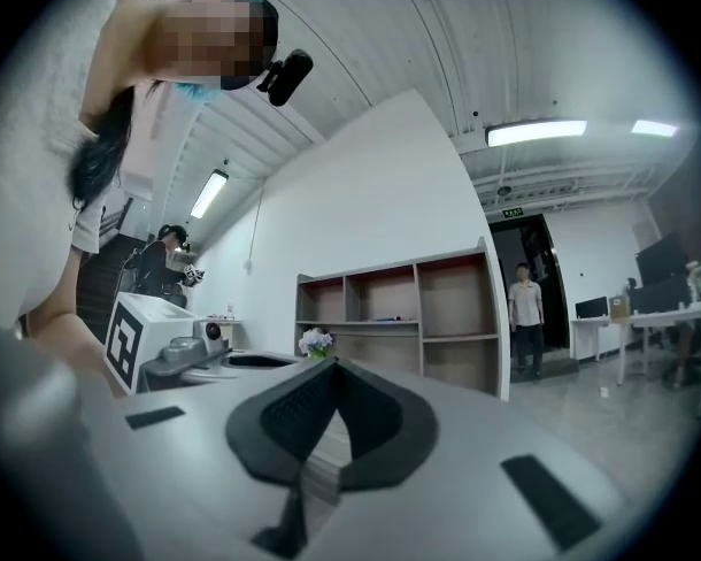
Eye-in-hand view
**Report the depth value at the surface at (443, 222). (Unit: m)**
0.703m

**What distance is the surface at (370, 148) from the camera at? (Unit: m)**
1.022m

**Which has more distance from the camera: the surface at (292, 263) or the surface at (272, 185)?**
The surface at (272, 185)

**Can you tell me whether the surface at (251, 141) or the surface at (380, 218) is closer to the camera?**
The surface at (380, 218)

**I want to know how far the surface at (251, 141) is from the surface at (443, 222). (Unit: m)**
1.982m

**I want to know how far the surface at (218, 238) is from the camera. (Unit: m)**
2.330m

